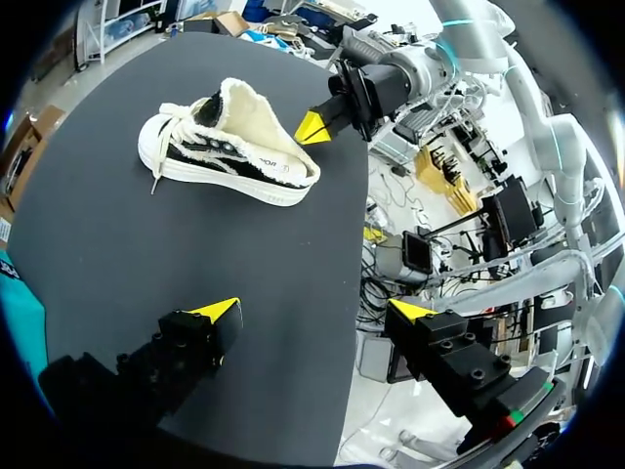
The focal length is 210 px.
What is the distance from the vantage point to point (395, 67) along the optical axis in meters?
0.21

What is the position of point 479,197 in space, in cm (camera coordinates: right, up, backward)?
(307.0, 58.2, -292.6)

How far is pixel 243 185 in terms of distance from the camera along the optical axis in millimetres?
250

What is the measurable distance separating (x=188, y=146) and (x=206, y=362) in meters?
0.22

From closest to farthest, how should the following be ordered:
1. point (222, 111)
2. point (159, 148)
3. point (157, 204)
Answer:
1. point (222, 111)
2. point (159, 148)
3. point (157, 204)

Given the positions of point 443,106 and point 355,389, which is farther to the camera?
point 443,106

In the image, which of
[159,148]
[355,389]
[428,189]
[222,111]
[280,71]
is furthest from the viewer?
[428,189]

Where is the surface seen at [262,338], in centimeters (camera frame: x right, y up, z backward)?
(-6.1, -12.7, -21.0)

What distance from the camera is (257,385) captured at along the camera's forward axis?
0.604 feet

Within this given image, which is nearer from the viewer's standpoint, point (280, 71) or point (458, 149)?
point (280, 71)

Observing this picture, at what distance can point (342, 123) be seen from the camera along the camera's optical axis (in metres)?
0.25

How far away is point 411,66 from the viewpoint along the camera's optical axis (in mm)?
206

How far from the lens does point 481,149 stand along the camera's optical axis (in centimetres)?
396.4

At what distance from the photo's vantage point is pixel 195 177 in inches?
8.94

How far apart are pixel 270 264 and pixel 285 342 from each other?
0.324ft

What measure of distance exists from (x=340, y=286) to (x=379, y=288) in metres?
0.93

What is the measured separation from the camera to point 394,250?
3.382ft

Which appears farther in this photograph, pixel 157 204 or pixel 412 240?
pixel 412 240

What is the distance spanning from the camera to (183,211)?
218 millimetres

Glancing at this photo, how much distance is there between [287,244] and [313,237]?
41 millimetres

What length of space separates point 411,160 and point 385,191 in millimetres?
539

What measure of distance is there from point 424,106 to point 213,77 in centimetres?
129.7

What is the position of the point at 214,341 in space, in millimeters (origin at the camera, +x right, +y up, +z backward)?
(-43, -48, -72)
